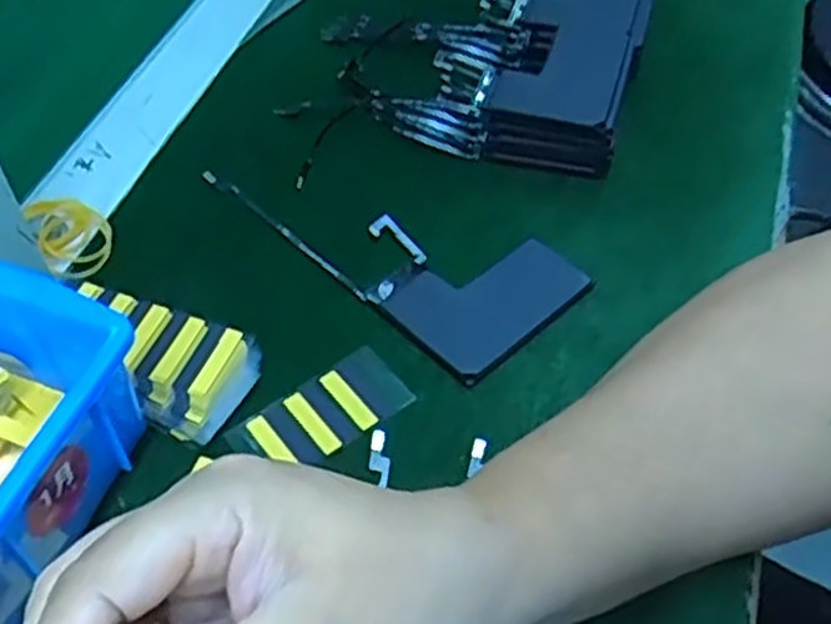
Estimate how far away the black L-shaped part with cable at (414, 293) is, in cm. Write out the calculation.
Endpoints: (204, 169), (474, 380)
True span ≈ 15.5 cm
Apparent span = √((474 − 204)² + (380 − 169)²) = 343 px
Focal length ≈ 870 px
Depth = focal length × true span ÷ apparent span = 870 × 15.5 ÷ 343 = 39.3 cm
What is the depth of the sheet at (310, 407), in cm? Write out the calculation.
Endpoints: (234, 450), (379, 357)
True span ≈ 6.6 cm
Apparent span = √((379 − 234)² + (450 − 357)²) = 172 px
Depth = focal length × true span ÷ apparent span = 870 × 6.6 ÷ 172 = 33.4 cm
